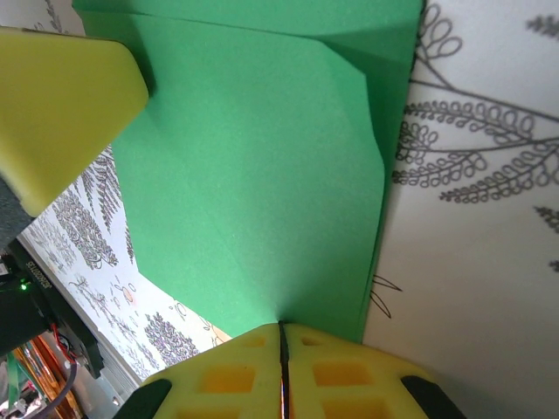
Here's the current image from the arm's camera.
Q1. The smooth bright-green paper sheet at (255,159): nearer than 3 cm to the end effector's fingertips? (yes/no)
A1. No.

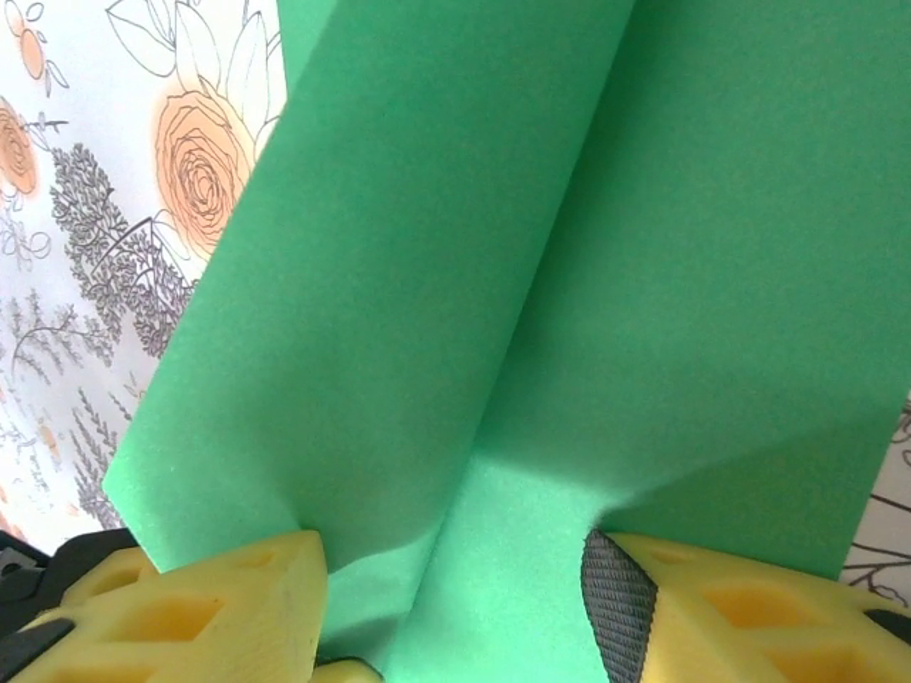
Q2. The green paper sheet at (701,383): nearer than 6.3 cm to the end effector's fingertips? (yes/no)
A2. Yes.

